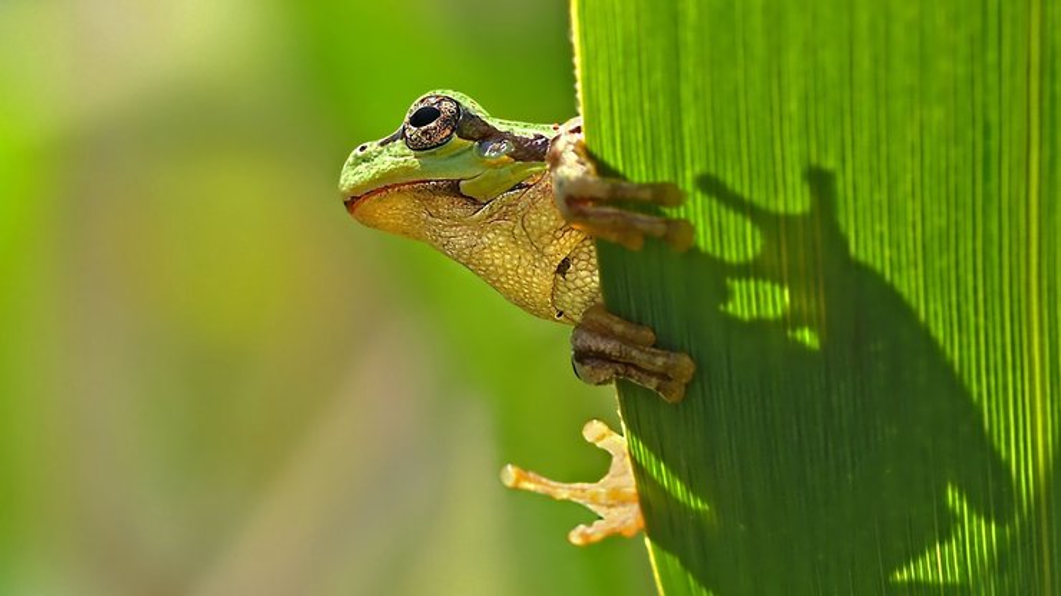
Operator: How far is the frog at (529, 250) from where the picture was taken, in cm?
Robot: 9.7 centimetres
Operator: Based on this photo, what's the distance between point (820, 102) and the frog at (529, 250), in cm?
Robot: 3.2 centimetres
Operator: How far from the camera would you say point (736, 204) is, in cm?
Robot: 7.0 centimetres
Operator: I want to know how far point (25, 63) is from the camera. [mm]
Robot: 139 millimetres
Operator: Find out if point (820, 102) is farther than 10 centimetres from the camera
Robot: no
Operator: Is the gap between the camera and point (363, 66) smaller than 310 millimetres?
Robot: yes
